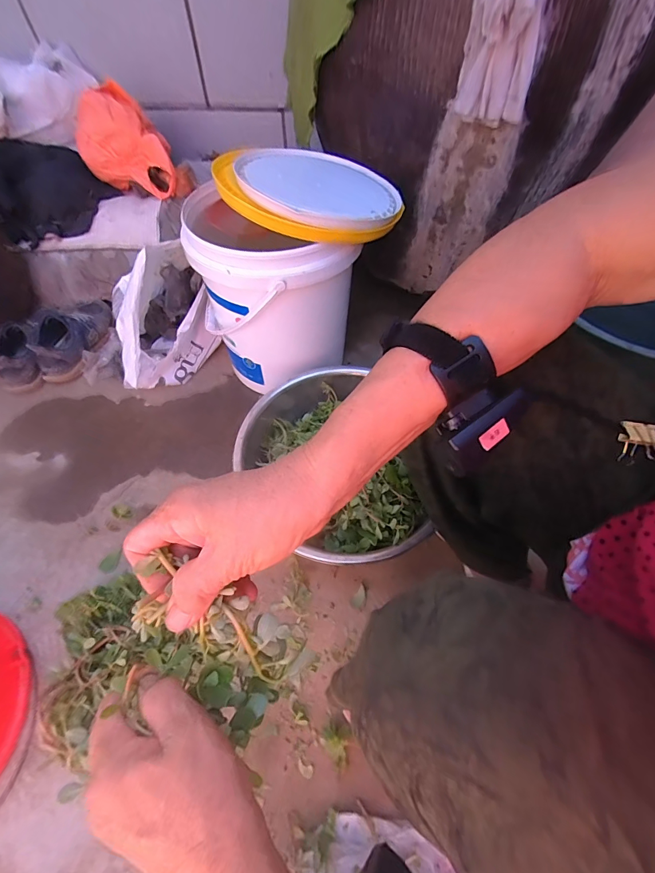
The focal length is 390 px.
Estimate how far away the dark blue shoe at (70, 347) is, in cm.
87.9
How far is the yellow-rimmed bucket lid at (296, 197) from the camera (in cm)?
61.2
